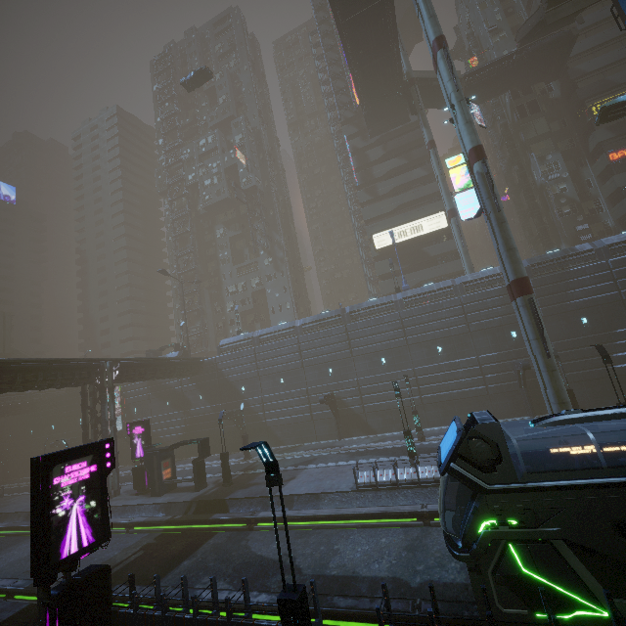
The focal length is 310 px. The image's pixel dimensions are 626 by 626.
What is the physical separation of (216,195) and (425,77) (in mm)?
38606

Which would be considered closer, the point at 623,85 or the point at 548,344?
the point at 548,344

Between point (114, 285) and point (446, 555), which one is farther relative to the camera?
point (114, 285)

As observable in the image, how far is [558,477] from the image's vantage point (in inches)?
301

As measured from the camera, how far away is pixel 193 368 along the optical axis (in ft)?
129

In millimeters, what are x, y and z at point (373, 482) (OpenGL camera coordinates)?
(3540, -9988, -18422)

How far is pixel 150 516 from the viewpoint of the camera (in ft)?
71.6

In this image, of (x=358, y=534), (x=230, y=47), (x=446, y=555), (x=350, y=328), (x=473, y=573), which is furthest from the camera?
(x=230, y=47)

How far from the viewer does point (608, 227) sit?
37.8 metres

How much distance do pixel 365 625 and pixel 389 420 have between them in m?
23.5

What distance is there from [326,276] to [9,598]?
70.0 metres

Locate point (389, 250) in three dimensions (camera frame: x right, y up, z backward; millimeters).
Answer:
(11284, 9128, -46000)

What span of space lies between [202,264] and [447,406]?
162 feet

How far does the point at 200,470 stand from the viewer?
24906 mm

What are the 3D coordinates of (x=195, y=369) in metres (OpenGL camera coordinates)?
(-14.98, -7.15, -39.78)

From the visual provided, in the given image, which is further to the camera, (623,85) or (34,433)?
(34,433)

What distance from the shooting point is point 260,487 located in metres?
22.4

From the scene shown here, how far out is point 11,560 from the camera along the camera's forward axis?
2073 centimetres

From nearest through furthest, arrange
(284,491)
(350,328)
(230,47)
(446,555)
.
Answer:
(446,555) → (284,491) → (350,328) → (230,47)

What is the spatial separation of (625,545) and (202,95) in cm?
8611

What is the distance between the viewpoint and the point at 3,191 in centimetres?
7825

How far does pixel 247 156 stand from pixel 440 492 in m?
58.5

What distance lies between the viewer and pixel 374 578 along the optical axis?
12109 mm
